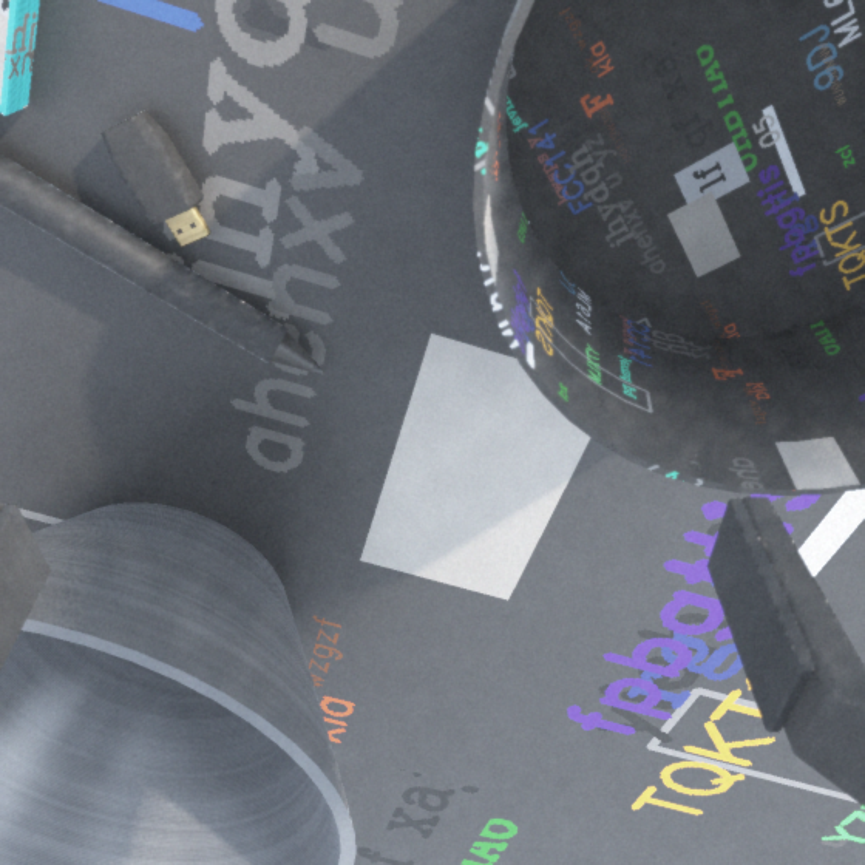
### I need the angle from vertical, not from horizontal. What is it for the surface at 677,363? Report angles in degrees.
4 deg.

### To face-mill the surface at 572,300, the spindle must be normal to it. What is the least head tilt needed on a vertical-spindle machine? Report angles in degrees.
86 deg.

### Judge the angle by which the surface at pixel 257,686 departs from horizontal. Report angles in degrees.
66 deg.

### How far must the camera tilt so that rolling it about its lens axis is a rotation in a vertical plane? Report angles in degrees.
54 deg.

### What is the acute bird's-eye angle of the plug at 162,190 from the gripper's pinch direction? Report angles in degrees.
67 deg.

